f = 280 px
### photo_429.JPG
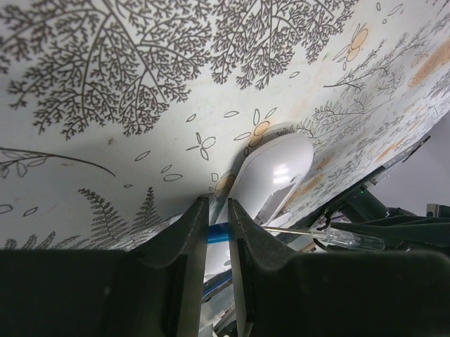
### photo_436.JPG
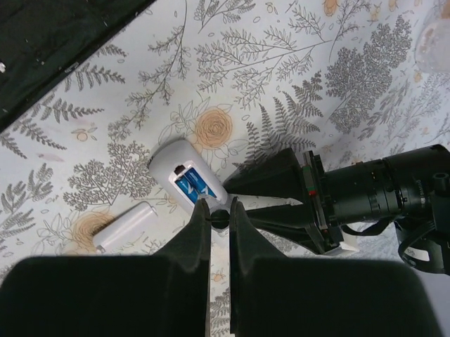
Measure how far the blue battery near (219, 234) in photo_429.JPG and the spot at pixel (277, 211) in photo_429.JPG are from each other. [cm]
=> About 4.9 centimetres
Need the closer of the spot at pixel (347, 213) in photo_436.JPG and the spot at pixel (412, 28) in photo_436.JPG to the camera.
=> The spot at pixel (347, 213) in photo_436.JPG
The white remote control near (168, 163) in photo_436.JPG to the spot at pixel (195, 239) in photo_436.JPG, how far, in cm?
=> About 15.9 centimetres
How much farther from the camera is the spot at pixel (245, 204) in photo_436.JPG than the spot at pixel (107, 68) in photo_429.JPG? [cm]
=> 25.6 centimetres
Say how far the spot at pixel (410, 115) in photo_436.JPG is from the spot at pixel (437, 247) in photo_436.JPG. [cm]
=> About 22.7 centimetres
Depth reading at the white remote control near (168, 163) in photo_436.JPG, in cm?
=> About 24.2 centimetres
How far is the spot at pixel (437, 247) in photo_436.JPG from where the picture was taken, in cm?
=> About 25.3 centimetres
